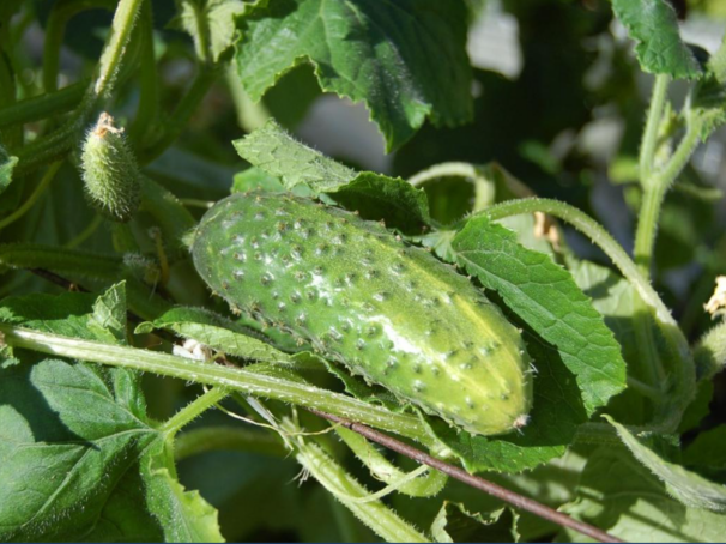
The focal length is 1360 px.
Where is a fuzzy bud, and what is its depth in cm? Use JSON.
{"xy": [110, 170], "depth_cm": 41.3}
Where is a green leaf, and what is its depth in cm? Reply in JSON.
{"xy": [545, 306], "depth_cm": 39.8}
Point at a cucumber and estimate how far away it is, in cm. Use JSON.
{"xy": [369, 306], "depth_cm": 38.1}
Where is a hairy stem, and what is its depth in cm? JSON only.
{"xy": [212, 376], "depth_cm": 38.9}
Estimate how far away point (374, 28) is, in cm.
47.0
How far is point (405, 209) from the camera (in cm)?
42.7
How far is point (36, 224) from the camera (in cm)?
51.5
